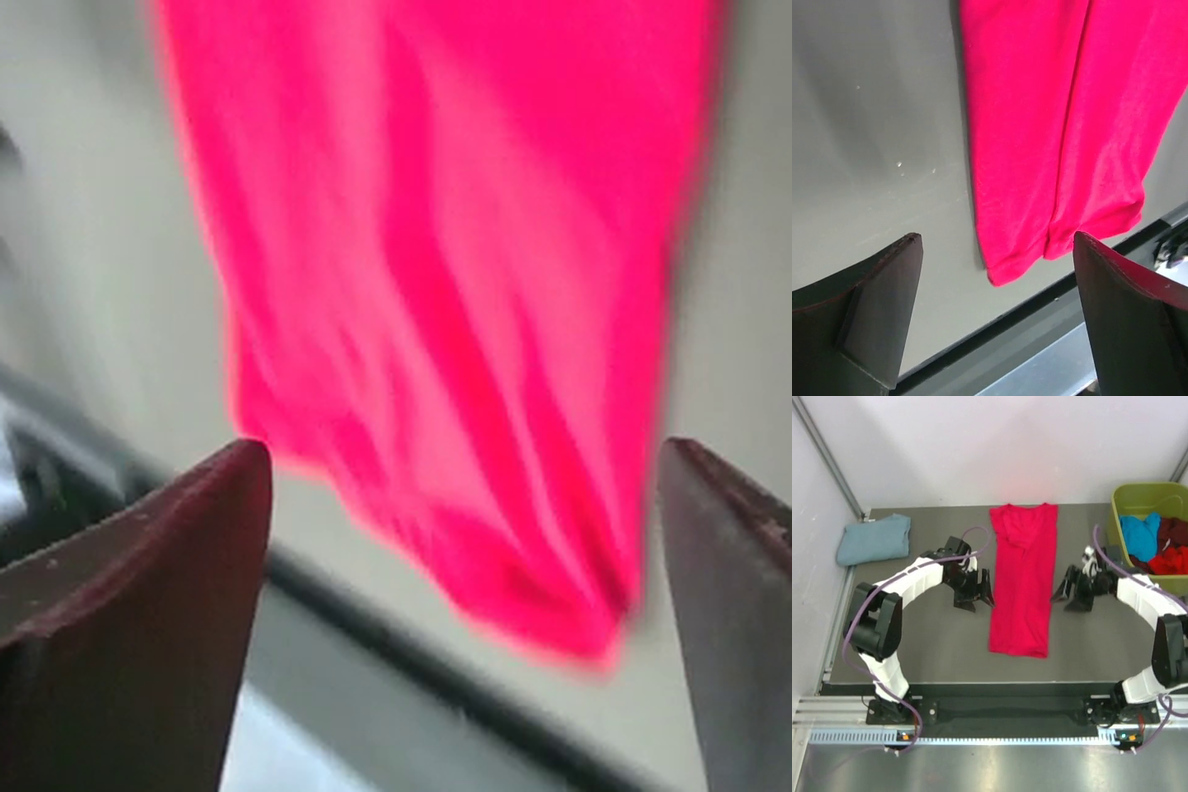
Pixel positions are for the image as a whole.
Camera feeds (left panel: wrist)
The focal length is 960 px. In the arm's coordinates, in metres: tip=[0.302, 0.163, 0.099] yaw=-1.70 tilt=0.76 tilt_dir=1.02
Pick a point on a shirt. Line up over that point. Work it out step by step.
Shirt: pixel (439, 93)
Spot straight below the gripper: (734, 250)
Offset right in the image ~ -0.080 m
Offset up in the image ~ 0.016 m
Image right, in the arm's axes = (cos(yaw), sin(yaw)) = (cos(-1.70), sin(-1.70)) = (-0.129, -0.992)
Image up, in the arm's axes = (-sin(yaw), cos(yaw)) = (0.992, -0.129)
Move = offset right * image right + offset up * image up = -0.080 * (-0.129, -0.992) + 0.016 * (0.992, -0.129) = (0.026, 0.077) m
New position = tip + move = (0.302, 0.163) + (0.026, 0.077) = (0.328, 0.240) m
Length of the move = sqrt(0.026**2 + 0.077**2) = 0.081 m
Already lined up (within 0.02 m)? 0.081 >= 0.02, so no
